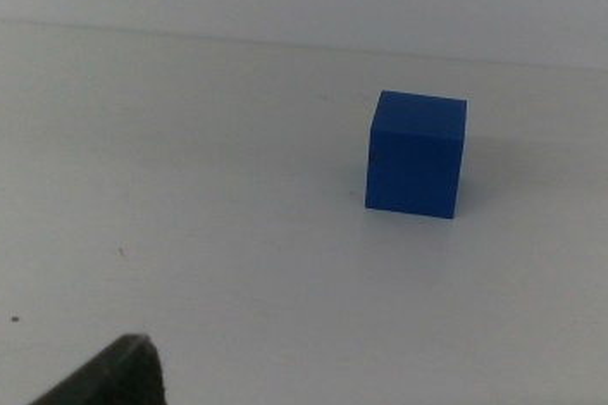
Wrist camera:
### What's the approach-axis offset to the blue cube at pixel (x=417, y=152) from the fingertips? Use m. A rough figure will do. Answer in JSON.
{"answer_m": 0.30}

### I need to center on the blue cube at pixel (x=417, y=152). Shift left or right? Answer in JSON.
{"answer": "right"}

